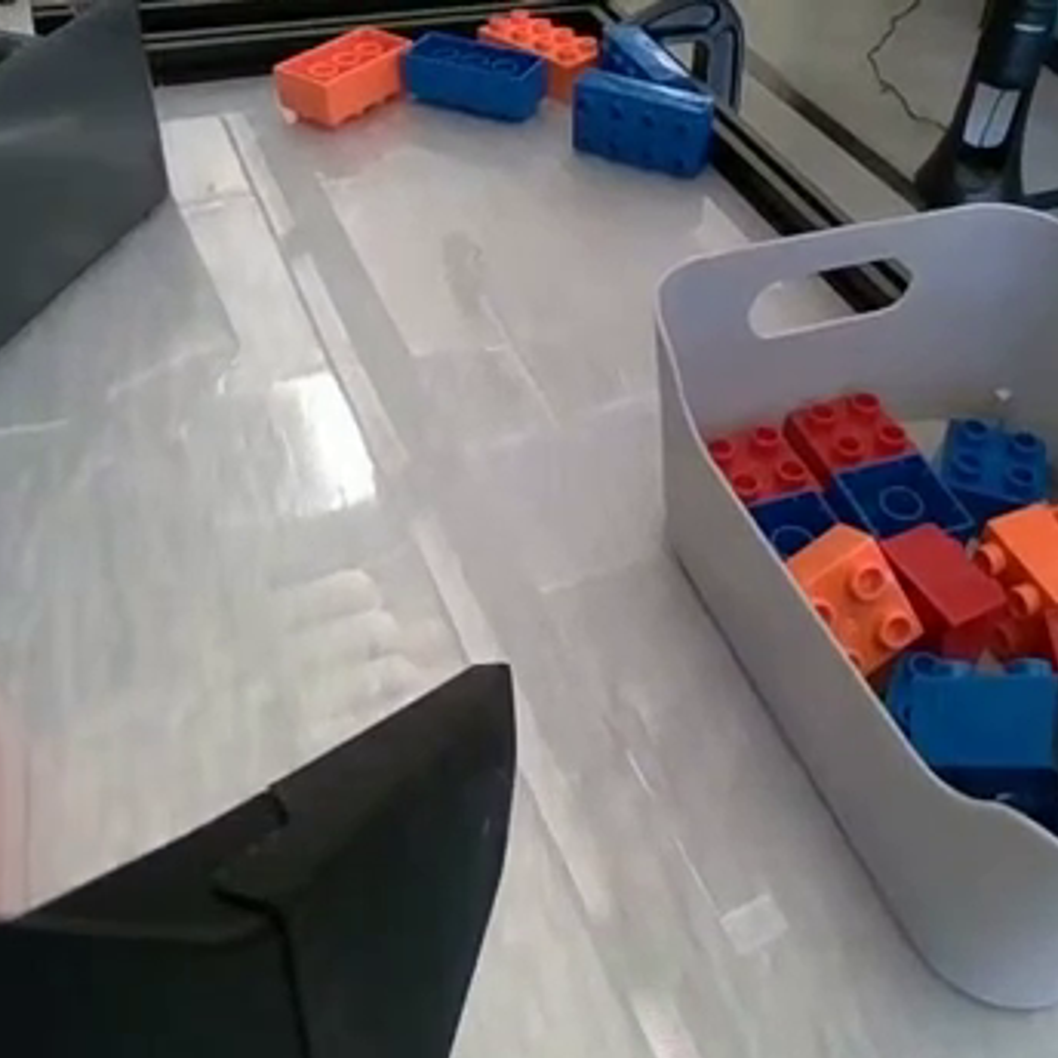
The physical width of the blue brick at (x=638, y=121) comes out to 35 millimetres.
The longest measurement of the blue brick at (x=638, y=121) is around 64 millimetres.
The camera is separated from the blue brick at (x=638, y=121) by 454 millimetres.
